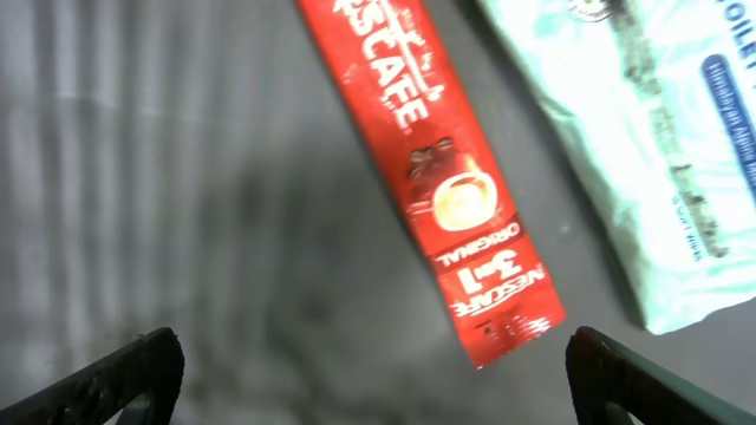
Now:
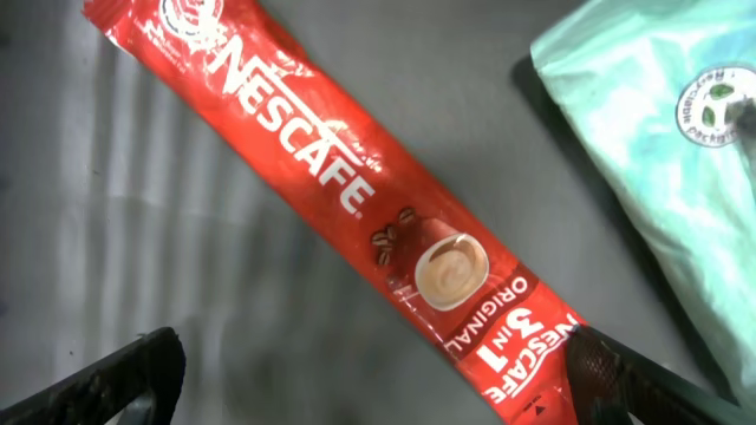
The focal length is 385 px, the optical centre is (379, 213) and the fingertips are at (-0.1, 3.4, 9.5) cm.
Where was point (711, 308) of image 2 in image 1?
[591, 162]
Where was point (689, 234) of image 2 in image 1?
[576, 98]
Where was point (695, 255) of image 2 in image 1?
[580, 116]
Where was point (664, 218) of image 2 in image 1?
[558, 87]
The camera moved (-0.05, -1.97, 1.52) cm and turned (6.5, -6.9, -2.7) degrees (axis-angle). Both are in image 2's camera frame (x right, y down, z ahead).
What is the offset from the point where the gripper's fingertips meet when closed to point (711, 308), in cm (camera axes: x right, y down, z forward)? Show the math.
Same point in image 1: (591, 162)
Lens distortion: small
With the camera's turn undone = (591, 162) rotated by (-6.5, 6.9, 2.7) degrees = (655, 216)
Disparity in y = 216 − 308 = -92 px
Pixels from centre = 216 − 213 = 3 px
Depth = (focal length × move down − pixels from centre × move ahead) / disparity = (385 × (-1.97) − 3 × 1.52) / (-92) = (-758.45 − 4.56) / (-92) = -763.01 / (-92) = 8.3 cm
Right of the camera ≈ 7.3 cm
Down from the camera ≈ 2.1 cm
Offset = (right, down, depth) − fingertips = (7.3, 2.1, 8.3) − (-0.1, 3.4, 9.5) = (7.4, -1.3, -1.2) cm
Would closing now pinch that exact spot? no
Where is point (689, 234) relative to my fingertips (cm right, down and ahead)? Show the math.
Same point in image 1: (576, 98)
Lens distortion: small
With the camera's turn undone = (576, 98) rotated by (-6.5, 6.9, 2.7) degrees = (637, 149)
Disparity in y = 149 − 234 = -85 px
Pixels from centre = 149 − 213 = -64 px
Depth = (focal length × move down − pixels from centre × move ahead) / disparity = (385 × (-1.97) − (-64) × 1.52) / (-85) = (-758.45 − (-97.28)) / (-85) = -661.17 / (-85) = 7.8 cm
Right of the camera = (x − centre x) × depth / focal length = (689 − 379) × 7.8 / 385 = 6.3 cm
Down from the camera = (y − centre y) × depth / focal length = (234 − 213) × 7.8 / 385 = 0.4 cm
Offset = (right, down, depth) − fingertips = (6.3, 0.4, 7.8) − (-0.1, 3.4, 9.5) = (6.4, -3.0, -1.7) cm
Would closing now pinch that exact spot? no
